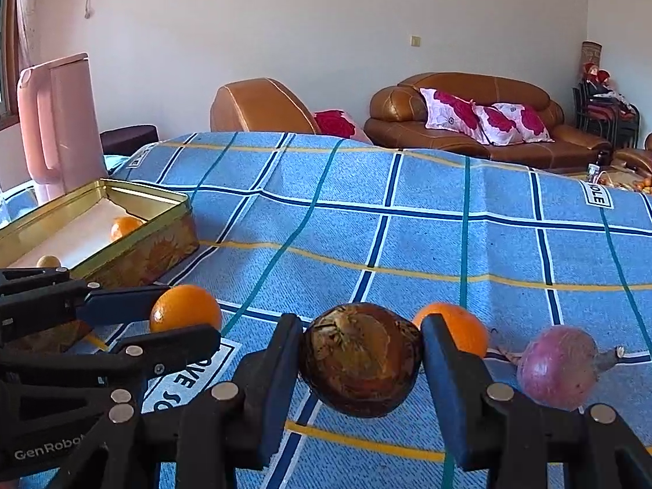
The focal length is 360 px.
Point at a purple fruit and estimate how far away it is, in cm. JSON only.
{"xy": [557, 365], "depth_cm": 15.3}
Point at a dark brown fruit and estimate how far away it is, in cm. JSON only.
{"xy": [360, 360], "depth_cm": 10.1}
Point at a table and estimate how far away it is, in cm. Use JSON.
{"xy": [529, 237], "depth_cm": 31.0}
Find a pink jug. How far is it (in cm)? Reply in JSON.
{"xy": [62, 121], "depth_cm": 35.4}
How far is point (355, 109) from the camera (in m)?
2.680
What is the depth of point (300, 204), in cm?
37.0
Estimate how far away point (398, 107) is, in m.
2.428
